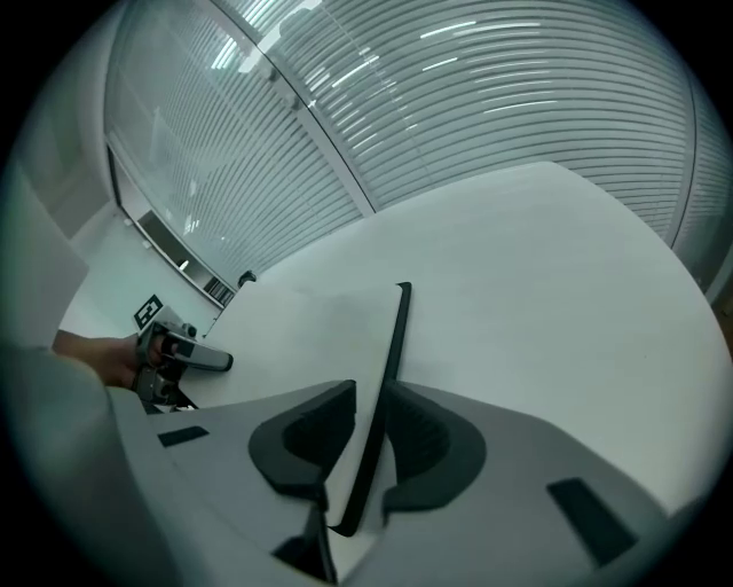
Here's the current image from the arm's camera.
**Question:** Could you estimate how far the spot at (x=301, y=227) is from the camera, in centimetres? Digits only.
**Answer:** 55.5

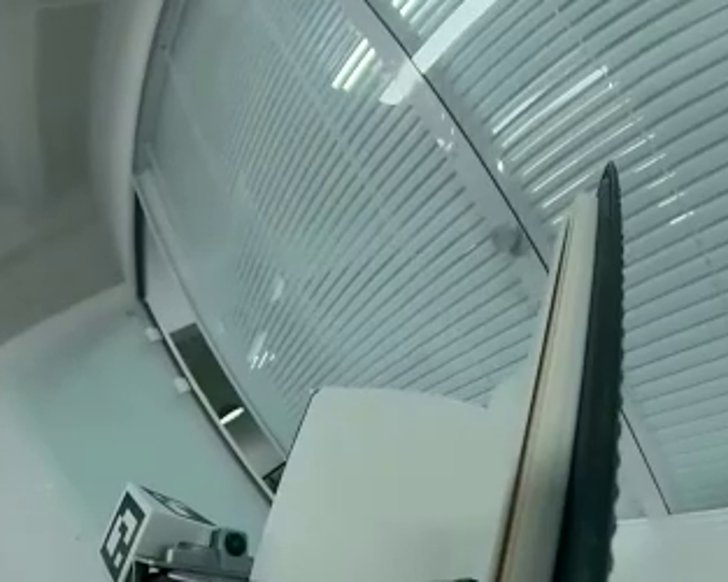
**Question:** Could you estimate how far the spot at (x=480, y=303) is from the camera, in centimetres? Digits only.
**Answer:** 50.6

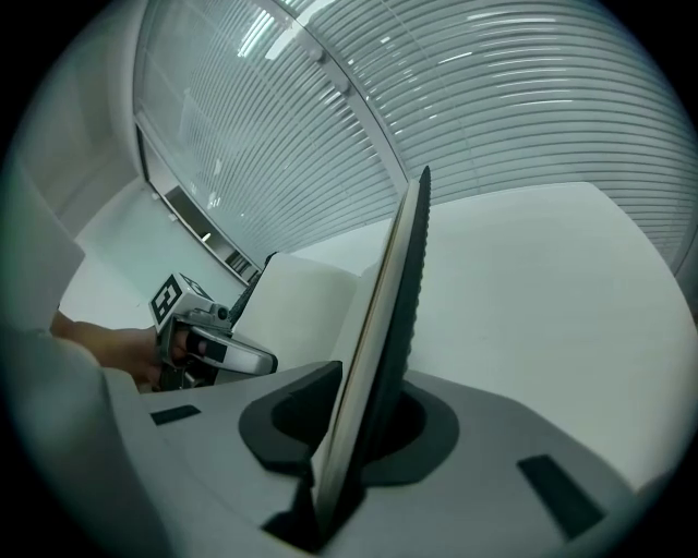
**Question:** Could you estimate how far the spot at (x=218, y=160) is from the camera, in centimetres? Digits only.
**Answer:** 51.5

